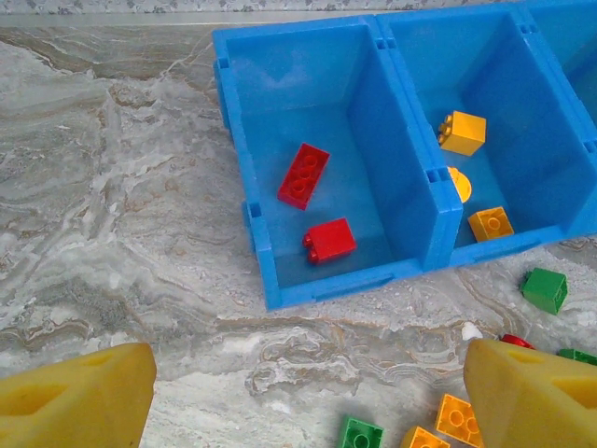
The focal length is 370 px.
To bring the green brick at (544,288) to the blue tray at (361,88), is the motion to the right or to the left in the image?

Left

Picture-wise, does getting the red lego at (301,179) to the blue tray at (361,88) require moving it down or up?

Up

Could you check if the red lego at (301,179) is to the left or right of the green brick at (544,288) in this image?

Left

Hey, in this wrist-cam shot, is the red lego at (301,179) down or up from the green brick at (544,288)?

Up

